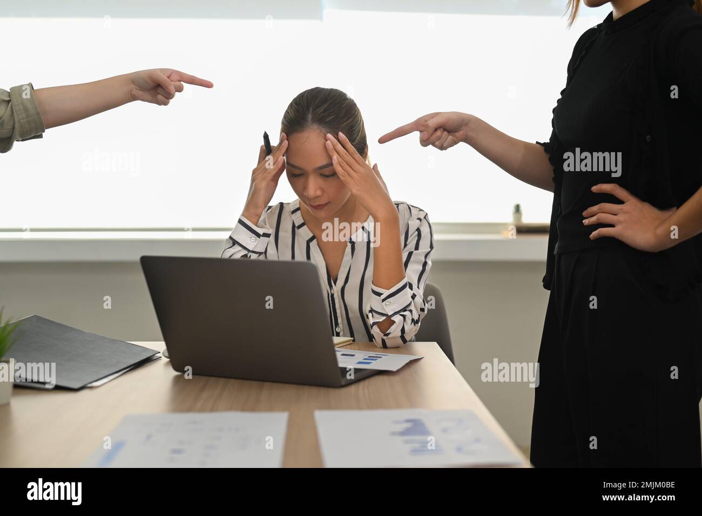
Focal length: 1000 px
Please compute the straight-line distance between the silver laptop near (246, 319) and the black folder near (73, 352). Measure in m.
0.35 m
More than 0.6 m between the camera and the printed chart document near (407, 438)?
Yes
What depth does the camera see the striped white and black blouse near (352, 272) at? Measure in m.
2.11 m
Estimate the distance that separates the stressed woman sitting at desk near (339, 222) and the striped white and black blouse near (352, 272). Measure in m.
0.13 m
Work out how far the stressed woman sitting at desk near (339, 222) is from the camera's viewpoint. Measure in m.
2.19 m
